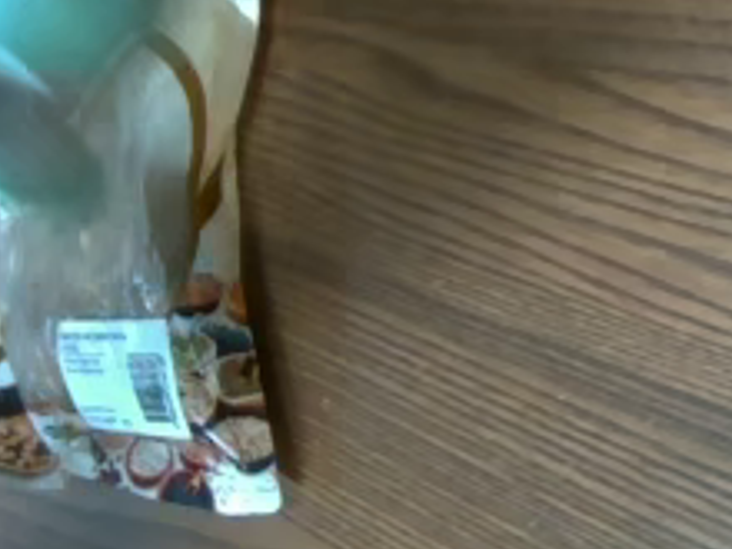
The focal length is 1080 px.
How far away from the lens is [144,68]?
36.6 cm

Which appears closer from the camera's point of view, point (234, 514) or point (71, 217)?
point (234, 514)

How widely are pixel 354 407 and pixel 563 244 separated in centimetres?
9.4

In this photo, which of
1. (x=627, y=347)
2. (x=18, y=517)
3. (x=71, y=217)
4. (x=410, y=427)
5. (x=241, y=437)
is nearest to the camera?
(x=627, y=347)

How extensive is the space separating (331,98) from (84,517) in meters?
0.21

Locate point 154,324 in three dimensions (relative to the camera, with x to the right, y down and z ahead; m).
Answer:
(-0.063, 0.015, 0.354)

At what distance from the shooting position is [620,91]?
26.9 cm

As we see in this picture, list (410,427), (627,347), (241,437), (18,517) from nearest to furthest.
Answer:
(627,347)
(410,427)
(241,437)
(18,517)

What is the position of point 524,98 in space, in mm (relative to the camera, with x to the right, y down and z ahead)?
(44, -48, 291)

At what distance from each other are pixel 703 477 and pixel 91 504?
10.57 inches

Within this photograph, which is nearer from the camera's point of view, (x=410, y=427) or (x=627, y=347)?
(x=627, y=347)

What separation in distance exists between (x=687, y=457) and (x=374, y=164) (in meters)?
0.13

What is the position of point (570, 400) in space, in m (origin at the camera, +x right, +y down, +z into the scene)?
(0.056, 0.034, 0.286)

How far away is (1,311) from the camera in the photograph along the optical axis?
41.6cm

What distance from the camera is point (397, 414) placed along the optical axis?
1.084 feet

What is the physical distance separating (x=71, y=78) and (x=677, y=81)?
15.7 cm

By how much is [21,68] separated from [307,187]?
0.20 meters

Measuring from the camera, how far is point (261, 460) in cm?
35.3

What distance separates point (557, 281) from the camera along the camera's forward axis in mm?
286

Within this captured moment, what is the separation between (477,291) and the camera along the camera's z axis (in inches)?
12.05

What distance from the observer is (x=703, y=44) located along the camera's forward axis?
0.25 m

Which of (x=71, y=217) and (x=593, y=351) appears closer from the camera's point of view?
(x=593, y=351)

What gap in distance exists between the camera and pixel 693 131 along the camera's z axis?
0.26m
